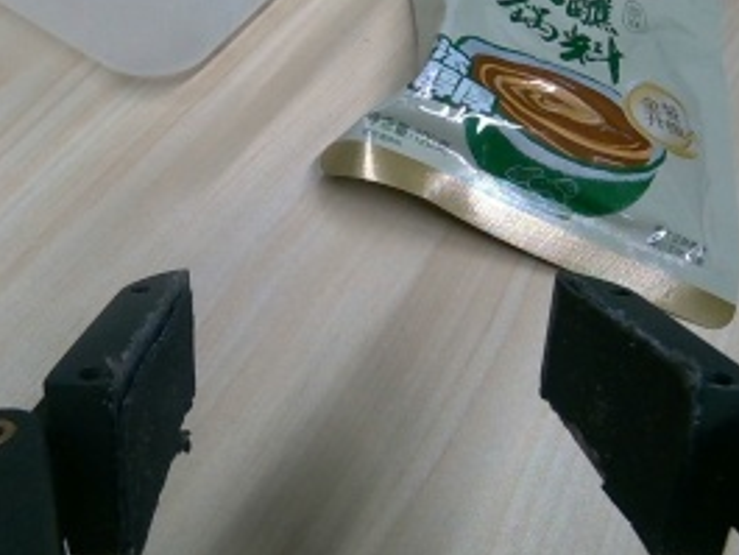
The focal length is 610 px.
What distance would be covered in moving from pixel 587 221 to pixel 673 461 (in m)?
0.11

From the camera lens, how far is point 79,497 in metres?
0.07

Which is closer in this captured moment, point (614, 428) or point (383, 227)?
point (614, 428)

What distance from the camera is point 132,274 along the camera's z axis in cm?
15.0

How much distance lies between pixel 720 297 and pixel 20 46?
21.7 centimetres

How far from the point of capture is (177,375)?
0.277 feet

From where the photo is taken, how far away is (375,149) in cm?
16.4

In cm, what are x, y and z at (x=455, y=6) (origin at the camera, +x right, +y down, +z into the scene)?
(2.6, -8.2, 18.5)

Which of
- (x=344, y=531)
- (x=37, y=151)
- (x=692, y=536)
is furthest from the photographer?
(x=37, y=151)

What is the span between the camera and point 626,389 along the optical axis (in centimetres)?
8.0

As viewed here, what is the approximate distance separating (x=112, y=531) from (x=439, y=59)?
14.4 cm

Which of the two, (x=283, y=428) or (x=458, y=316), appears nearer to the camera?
(x=283, y=428)

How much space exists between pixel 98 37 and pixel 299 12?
66 mm

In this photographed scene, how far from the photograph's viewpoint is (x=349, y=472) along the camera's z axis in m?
0.14

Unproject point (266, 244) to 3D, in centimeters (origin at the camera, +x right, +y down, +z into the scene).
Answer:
(-2.8, -0.9, 16.2)

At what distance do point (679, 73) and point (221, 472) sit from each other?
0.20 meters

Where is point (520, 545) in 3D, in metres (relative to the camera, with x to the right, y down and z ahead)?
(0.034, 0.061, 0.141)

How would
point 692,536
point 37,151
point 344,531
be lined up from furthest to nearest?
point 37,151 → point 344,531 → point 692,536

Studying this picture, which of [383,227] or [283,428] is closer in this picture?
[283,428]

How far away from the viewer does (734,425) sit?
6.9 centimetres

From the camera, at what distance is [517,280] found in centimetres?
17.2

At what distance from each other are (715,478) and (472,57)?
0.446 ft

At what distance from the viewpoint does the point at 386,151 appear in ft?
0.54
